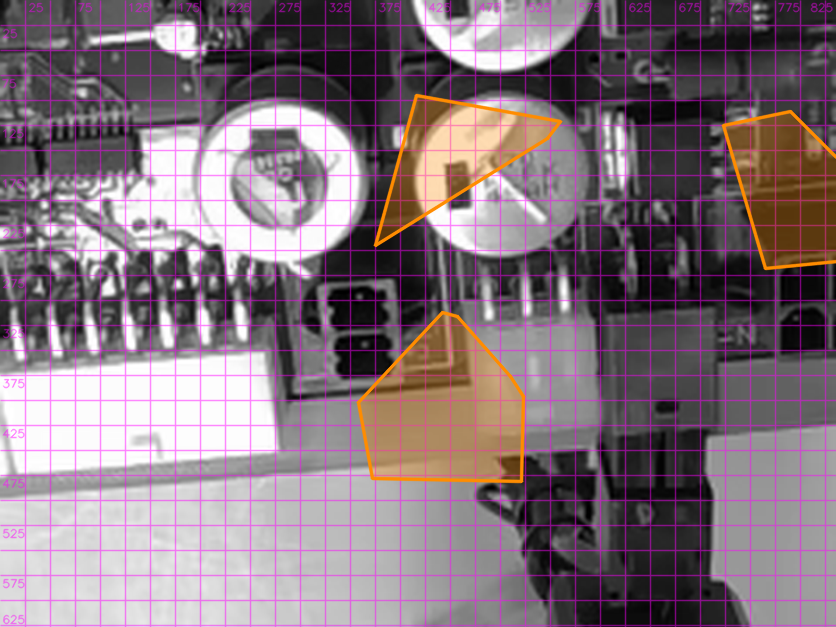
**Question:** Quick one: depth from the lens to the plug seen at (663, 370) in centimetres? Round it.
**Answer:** 15 centimetres

